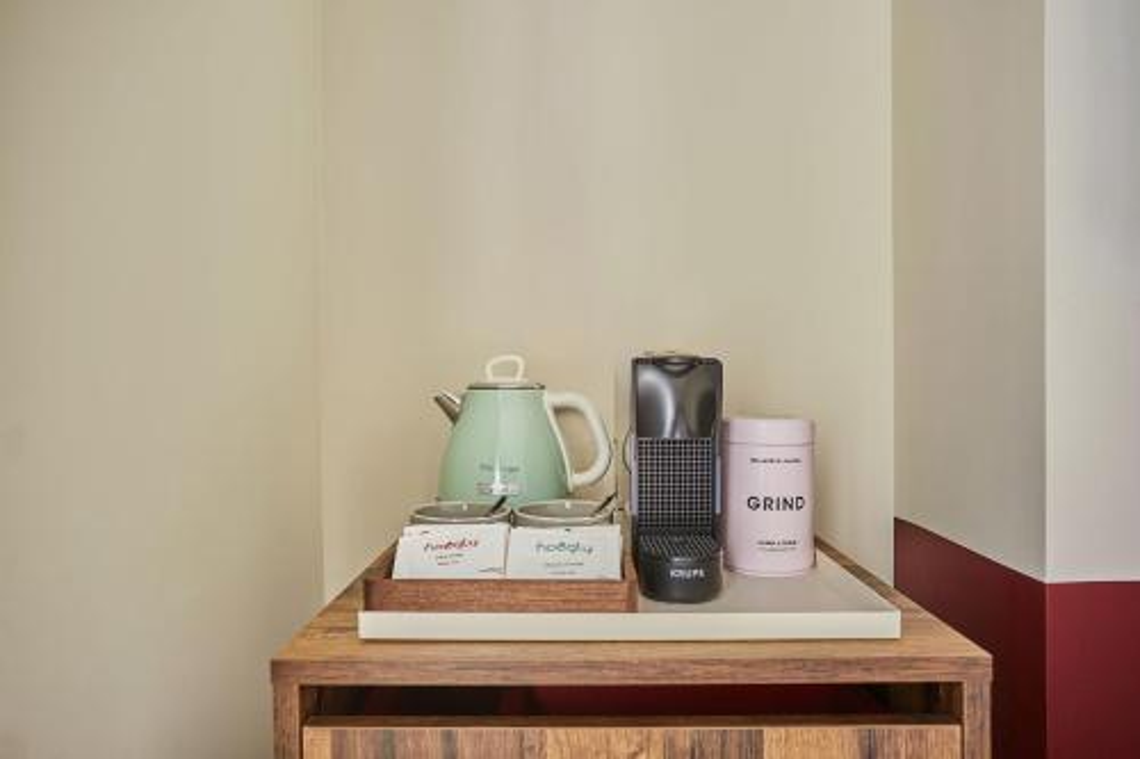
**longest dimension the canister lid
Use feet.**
0.3

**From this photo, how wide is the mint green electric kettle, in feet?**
0.5

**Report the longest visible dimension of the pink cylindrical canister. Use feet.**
0.5

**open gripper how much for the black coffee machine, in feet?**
0.3

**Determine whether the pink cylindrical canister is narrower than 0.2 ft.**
No

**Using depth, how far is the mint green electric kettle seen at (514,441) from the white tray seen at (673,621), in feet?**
1.1

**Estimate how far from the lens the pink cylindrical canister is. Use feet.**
4.1

